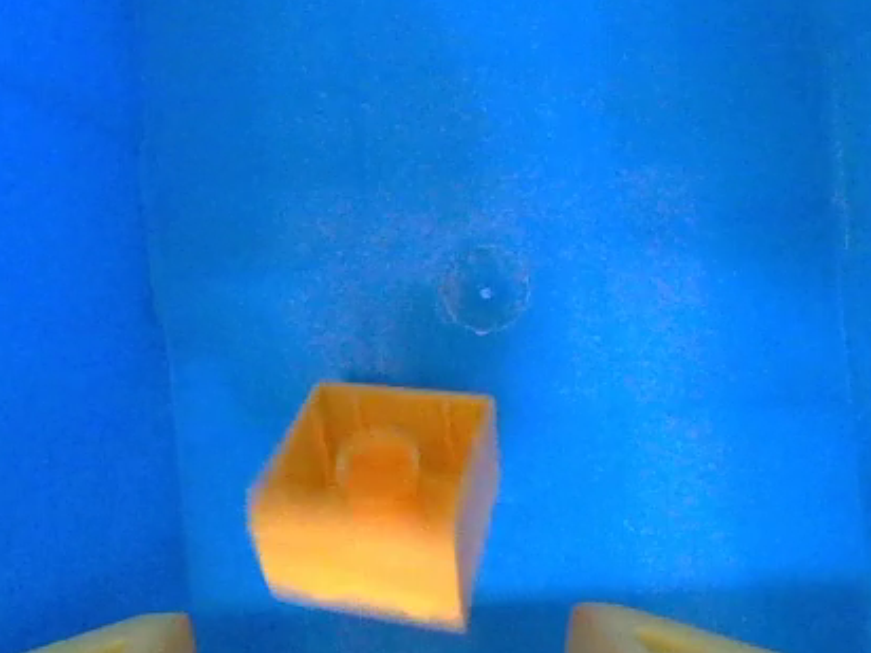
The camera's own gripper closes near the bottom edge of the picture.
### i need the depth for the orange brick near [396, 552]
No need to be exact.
Roughly 0.10 metres.

